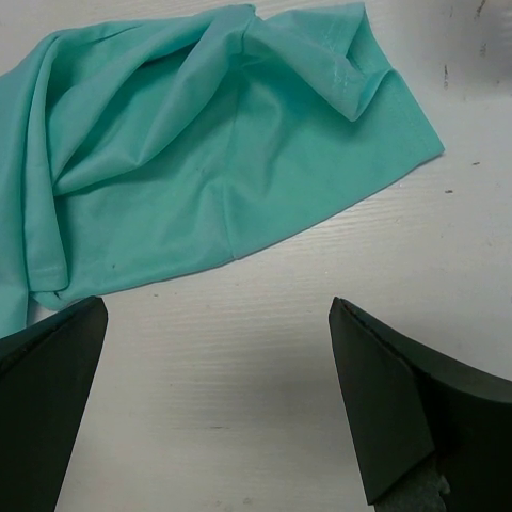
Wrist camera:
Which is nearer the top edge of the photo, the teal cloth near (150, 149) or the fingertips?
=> the teal cloth near (150, 149)
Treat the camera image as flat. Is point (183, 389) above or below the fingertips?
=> below
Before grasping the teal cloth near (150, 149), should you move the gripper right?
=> no
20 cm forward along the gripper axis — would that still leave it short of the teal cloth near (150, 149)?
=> no
